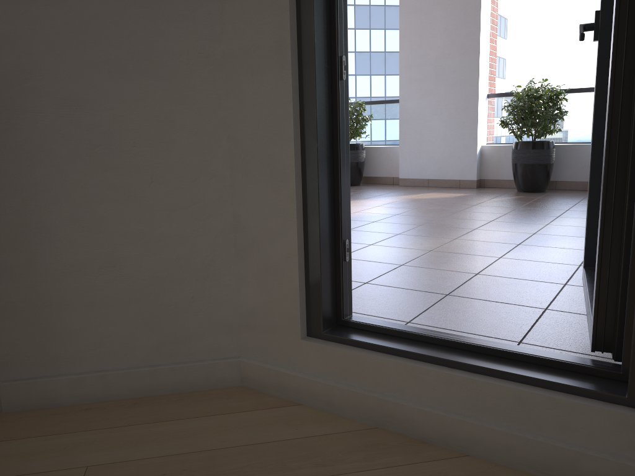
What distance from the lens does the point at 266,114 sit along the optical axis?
61.3 inches

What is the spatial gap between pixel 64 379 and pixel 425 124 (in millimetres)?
5767

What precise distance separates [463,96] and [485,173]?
951mm

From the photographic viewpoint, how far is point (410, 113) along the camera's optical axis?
6.81 metres

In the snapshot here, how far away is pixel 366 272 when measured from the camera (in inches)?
110

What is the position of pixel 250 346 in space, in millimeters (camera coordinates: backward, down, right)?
(-1749, 346, -212)

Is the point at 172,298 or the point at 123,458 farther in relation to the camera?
the point at 172,298

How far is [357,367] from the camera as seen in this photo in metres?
1.53

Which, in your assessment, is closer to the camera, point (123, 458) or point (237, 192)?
point (123, 458)

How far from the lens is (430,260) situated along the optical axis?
301cm

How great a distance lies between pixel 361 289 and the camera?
2.49 m

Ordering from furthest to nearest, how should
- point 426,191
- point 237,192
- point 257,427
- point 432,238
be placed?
point 426,191 > point 432,238 > point 237,192 > point 257,427

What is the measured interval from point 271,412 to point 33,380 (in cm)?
72

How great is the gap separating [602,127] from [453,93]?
482 centimetres

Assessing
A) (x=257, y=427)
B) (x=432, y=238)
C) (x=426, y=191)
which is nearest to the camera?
(x=257, y=427)

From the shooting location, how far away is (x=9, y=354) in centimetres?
164

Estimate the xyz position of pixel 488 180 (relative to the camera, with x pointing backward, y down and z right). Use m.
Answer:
(-6.56, -0.68, 2.05)

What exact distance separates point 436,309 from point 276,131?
3.41ft

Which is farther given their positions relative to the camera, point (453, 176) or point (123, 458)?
point (453, 176)

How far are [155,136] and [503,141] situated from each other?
18.8ft

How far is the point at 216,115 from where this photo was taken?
1630 mm

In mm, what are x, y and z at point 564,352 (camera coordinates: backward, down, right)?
(-1733, 361, 779)

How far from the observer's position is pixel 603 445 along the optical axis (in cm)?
120
